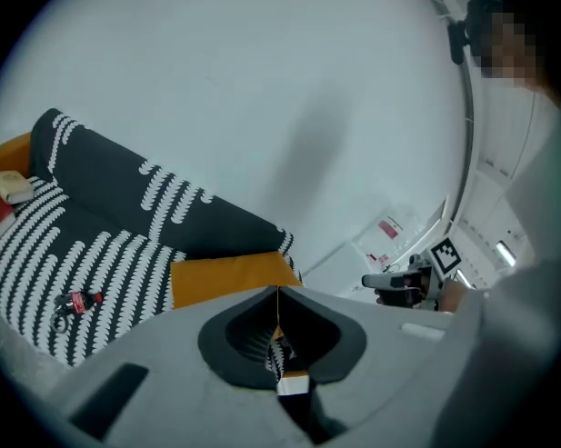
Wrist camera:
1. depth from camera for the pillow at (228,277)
Approx. 46.8 centimeters
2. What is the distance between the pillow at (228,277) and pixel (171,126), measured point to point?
Approx. 58.0 centimeters
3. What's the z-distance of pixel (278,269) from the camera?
Approx. 59.6 centimeters
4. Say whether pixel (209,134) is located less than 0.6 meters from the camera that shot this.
Yes
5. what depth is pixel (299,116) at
Approx. 43.2 centimeters
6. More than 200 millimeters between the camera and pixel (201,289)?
Yes
